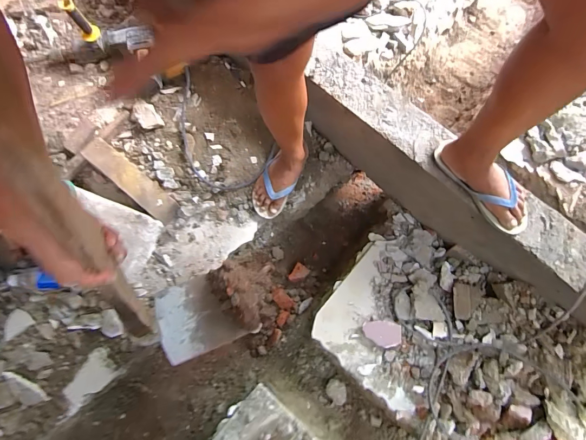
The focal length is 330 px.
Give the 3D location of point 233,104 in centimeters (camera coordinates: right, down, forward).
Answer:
(-19.4, -37.8, 107.8)

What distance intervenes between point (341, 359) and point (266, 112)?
2.195ft

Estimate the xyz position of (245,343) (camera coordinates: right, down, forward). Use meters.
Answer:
(-0.152, 0.398, 1.060)

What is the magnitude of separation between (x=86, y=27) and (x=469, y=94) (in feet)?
4.80

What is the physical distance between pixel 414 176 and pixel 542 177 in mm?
490

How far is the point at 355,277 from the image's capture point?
95.5 centimetres

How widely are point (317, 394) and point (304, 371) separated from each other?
80mm

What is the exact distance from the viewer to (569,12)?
39.2cm

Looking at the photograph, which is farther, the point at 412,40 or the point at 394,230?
the point at 412,40

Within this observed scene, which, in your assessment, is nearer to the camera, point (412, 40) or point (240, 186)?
point (240, 186)

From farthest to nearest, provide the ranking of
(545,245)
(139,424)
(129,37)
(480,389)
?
(129,37), (139,424), (480,389), (545,245)

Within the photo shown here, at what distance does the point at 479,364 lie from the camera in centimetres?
83.7

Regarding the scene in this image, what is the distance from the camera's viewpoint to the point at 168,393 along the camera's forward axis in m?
1.01

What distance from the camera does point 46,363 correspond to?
86.5cm

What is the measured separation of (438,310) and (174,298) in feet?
2.26

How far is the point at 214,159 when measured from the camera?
1032 millimetres

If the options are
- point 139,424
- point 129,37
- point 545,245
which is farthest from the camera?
point 129,37

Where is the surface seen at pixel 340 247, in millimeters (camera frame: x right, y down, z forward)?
(163, 94, 1137)

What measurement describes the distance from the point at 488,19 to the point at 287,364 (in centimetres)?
169.1

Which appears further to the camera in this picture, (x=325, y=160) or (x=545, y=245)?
(x=325, y=160)

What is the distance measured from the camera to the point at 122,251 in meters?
0.43

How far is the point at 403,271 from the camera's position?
3.102 feet

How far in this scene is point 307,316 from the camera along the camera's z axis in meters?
1.04
